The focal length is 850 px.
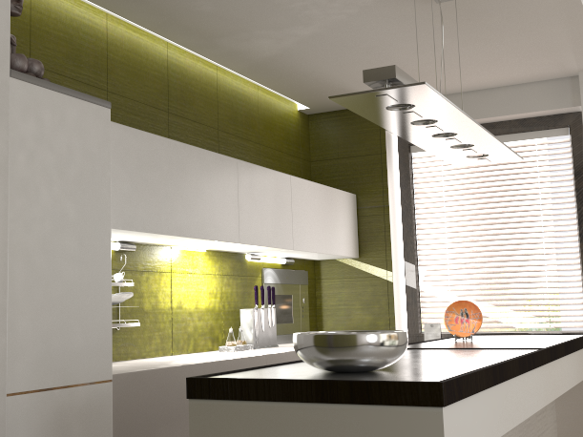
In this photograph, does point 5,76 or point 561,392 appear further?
point 561,392

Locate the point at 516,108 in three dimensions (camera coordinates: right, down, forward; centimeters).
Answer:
(141, -70, 544)

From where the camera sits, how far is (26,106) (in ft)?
8.82

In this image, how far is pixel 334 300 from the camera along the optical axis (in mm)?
5841

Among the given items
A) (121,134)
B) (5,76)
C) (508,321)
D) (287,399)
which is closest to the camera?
(287,399)

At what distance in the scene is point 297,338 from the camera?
2.29 meters

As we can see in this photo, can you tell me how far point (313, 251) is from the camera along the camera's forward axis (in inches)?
200

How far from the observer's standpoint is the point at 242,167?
4.33 m

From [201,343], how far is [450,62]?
2.11 m

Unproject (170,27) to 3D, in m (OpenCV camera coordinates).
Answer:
(-0.59, -0.93, 4.04)

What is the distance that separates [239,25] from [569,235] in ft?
8.59

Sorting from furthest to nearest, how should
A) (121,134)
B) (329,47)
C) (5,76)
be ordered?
(329,47) → (121,134) → (5,76)

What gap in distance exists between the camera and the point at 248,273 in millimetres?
5022

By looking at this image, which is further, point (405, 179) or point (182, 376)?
point (405, 179)

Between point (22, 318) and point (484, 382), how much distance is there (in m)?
1.39

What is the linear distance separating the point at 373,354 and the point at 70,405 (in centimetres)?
114

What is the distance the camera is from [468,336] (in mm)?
4124

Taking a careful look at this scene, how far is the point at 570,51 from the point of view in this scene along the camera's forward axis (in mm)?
4755

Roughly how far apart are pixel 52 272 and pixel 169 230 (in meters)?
0.95

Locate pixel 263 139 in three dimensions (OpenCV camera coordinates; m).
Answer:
(-0.18, -0.50, 5.34)

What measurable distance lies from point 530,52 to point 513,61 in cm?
16

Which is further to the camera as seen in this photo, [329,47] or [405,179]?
[405,179]

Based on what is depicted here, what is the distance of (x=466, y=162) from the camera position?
13.8 feet
